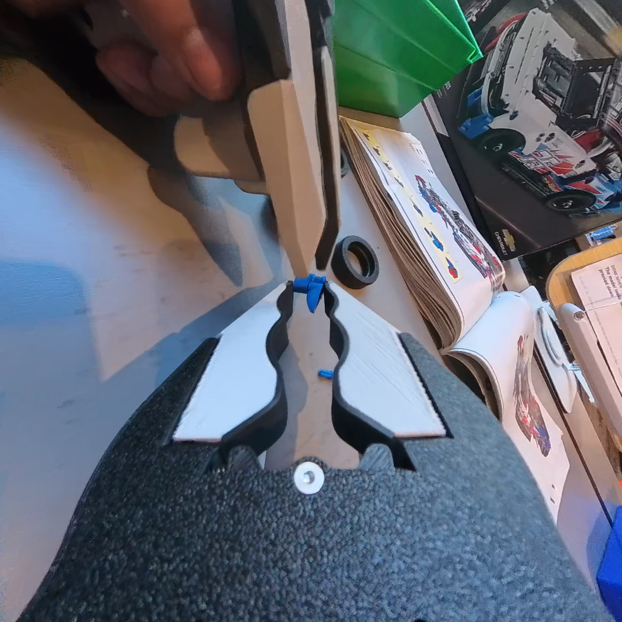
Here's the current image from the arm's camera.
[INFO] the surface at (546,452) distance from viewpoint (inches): 14
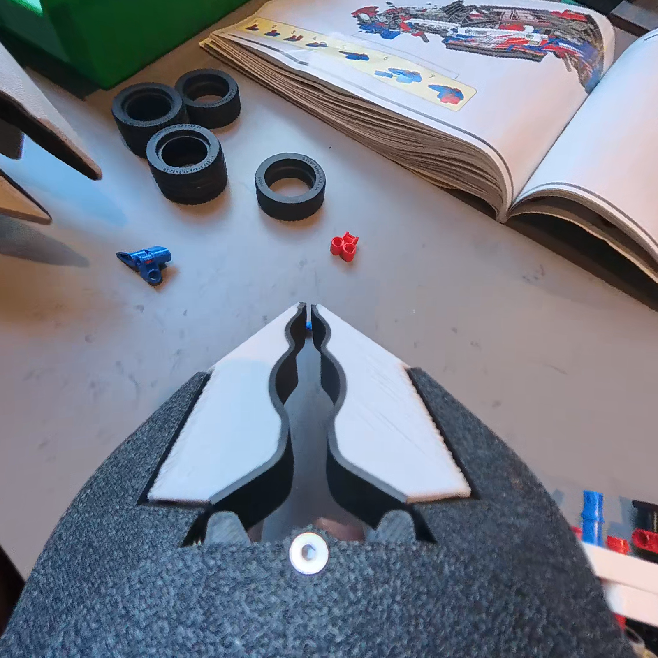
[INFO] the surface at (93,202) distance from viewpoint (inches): 8
